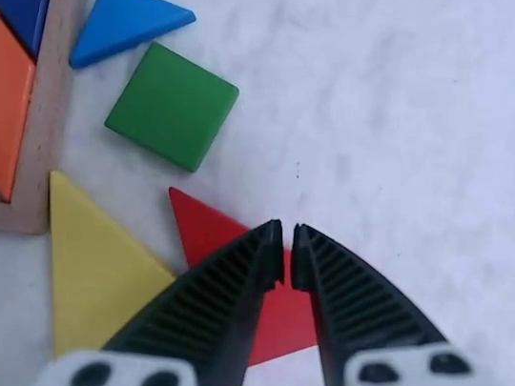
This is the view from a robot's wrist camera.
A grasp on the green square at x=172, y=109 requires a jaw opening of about 0.036 meters.
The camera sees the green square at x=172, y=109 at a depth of 0.156 meters.
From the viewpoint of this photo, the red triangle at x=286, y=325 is 0.156 meters away.
